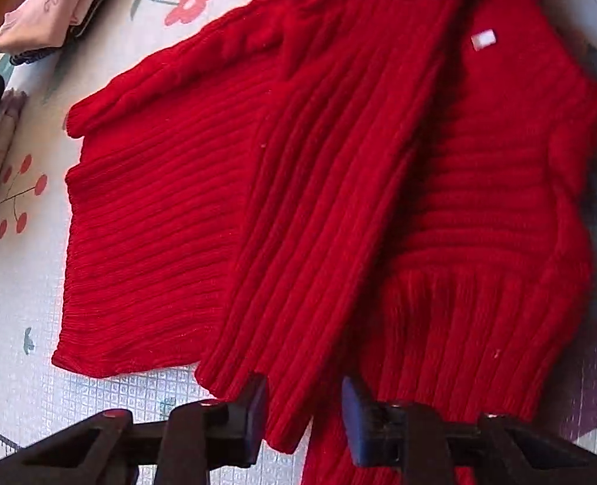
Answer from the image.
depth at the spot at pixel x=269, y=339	19.2 centimeters
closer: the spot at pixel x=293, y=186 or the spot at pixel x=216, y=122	The spot at pixel x=293, y=186
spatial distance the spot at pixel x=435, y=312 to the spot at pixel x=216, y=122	17.5 centimeters
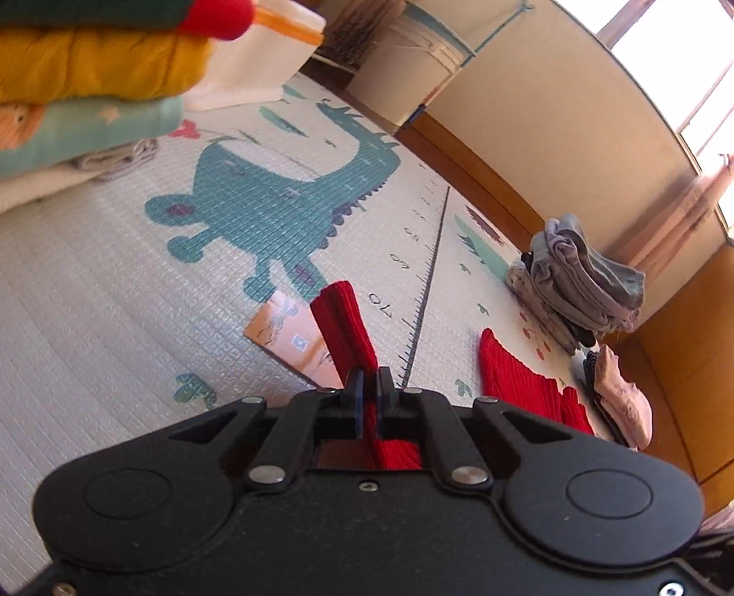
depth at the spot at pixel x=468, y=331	42.0 centimeters
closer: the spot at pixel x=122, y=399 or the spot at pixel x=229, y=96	The spot at pixel x=122, y=399
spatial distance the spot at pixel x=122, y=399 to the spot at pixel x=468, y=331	38.0 centimeters
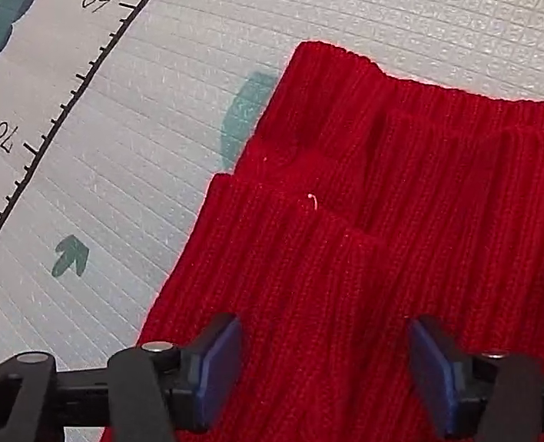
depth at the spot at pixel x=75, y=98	30.1 centimeters
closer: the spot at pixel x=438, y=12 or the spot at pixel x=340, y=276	The spot at pixel x=340, y=276
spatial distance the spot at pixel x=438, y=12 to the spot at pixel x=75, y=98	19.8 centimeters
